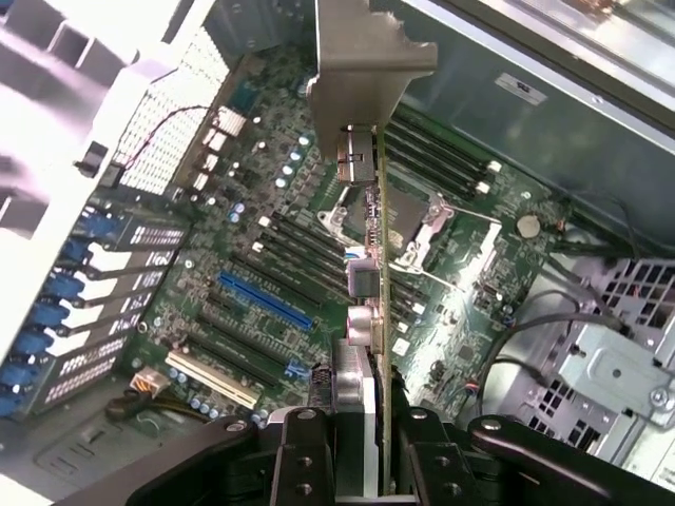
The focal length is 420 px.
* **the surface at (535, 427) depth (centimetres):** 35.9
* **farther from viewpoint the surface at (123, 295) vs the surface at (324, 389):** surface at (123, 295)
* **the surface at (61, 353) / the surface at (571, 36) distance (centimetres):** 49.4
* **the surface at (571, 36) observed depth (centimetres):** 38.5
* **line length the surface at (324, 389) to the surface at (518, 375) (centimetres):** 30.2
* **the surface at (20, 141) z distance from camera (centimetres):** 37.5
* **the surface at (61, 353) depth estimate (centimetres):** 26.2
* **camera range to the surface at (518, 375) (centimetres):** 37.5
